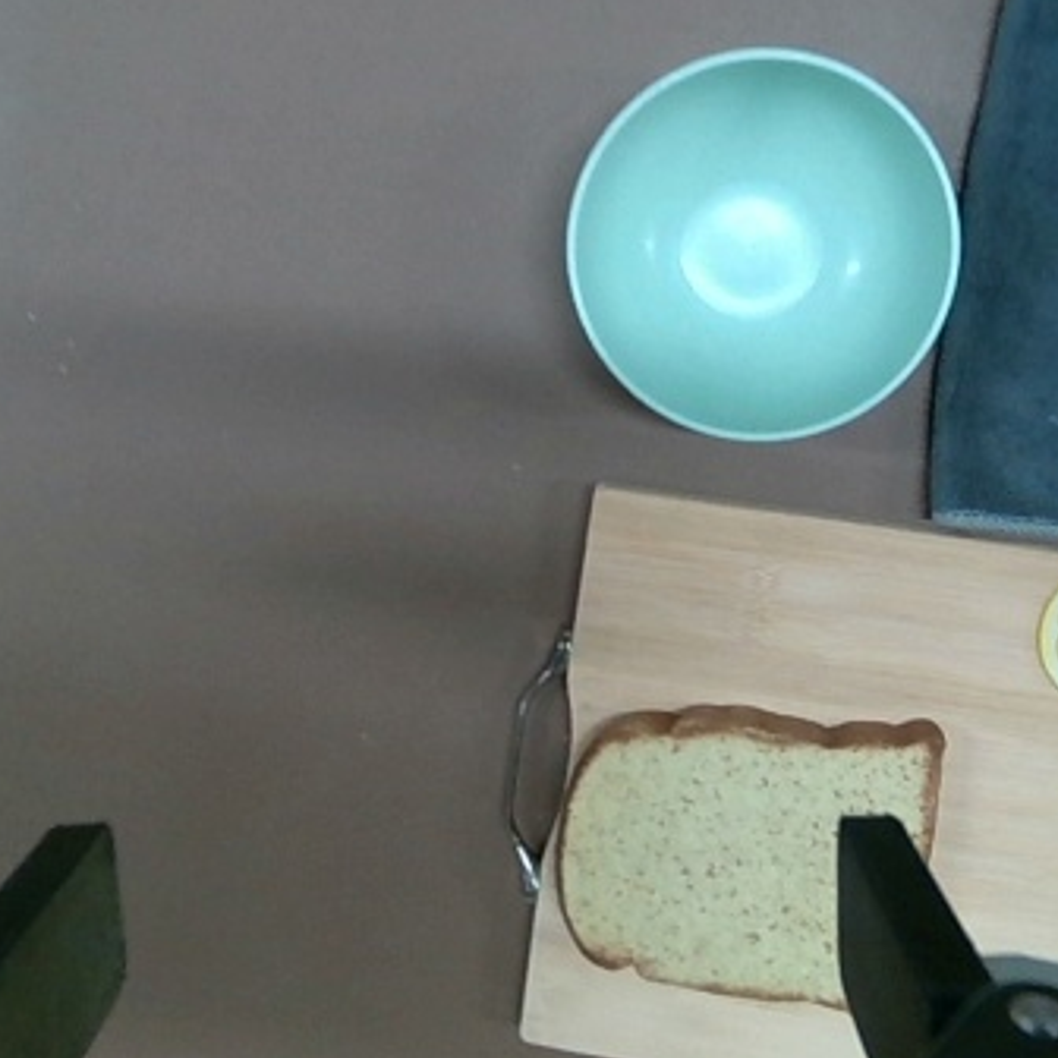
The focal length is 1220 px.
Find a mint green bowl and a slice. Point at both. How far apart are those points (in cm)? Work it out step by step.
Mint green bowl: pixel (760, 215), depth ≈ 45.7 cm
Slice: pixel (703, 813), depth ≈ 47.0 cm
Offset in the image plane ≈ 23.0 cm
Depth offset = 47.0 − 45.7 = 1.3 cm
Total distance = √(offset in the image plane² + depth offset²) = √(23.0² + 1.3²) = 23.0 cm
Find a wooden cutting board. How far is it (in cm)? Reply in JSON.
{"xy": [823, 621], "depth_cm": 47.2}
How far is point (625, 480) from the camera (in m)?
0.485
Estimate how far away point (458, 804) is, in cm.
50.6
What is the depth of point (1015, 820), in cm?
47.3
